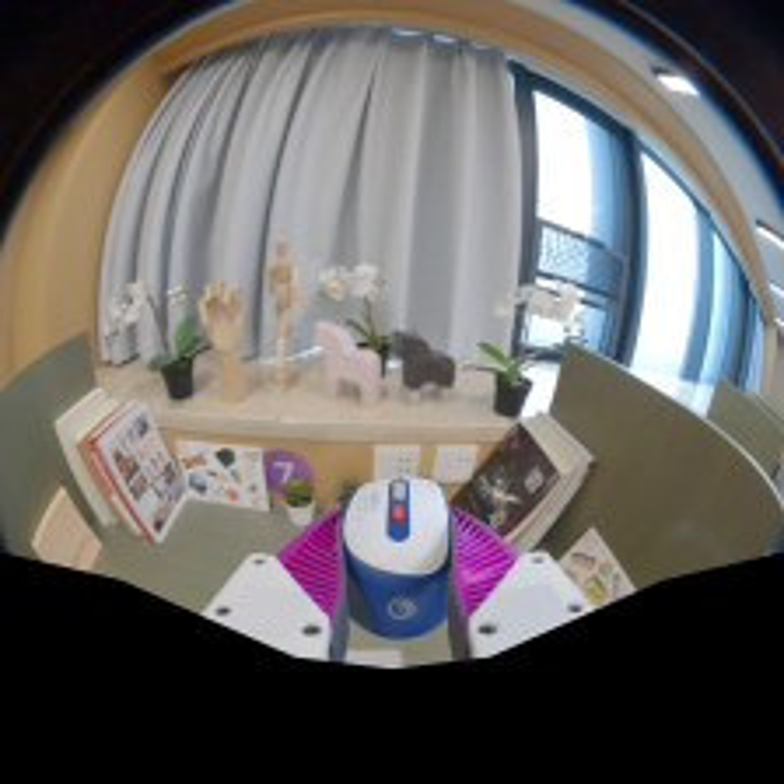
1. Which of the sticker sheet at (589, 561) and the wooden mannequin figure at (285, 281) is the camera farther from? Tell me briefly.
The wooden mannequin figure is deeper.
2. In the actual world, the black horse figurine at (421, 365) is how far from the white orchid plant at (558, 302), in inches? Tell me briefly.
About 11.4in apart.
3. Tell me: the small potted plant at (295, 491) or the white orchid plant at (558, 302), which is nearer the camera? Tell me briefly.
That would be the white orchid plant.
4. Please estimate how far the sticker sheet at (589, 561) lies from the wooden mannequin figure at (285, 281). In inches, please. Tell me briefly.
31.7in
